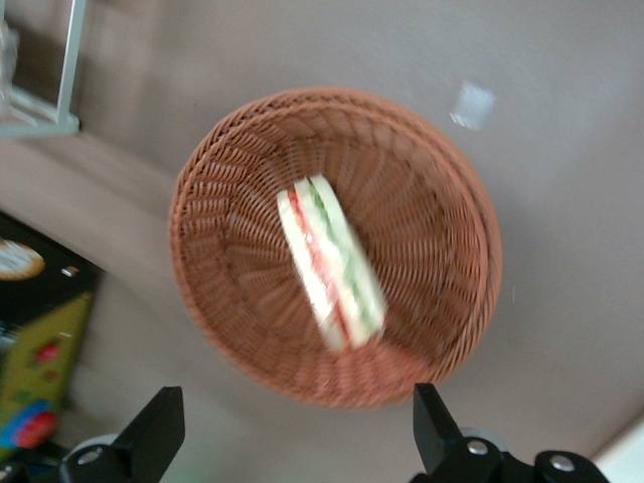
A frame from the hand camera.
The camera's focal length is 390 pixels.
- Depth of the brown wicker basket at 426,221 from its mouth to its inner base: 5.2 centimeters
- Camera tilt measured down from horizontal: 67 degrees
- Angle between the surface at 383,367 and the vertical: 40 degrees
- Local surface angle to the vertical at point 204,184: 28 degrees
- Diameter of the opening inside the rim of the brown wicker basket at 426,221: 27.2 centimeters
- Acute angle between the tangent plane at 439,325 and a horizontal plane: 57 degrees
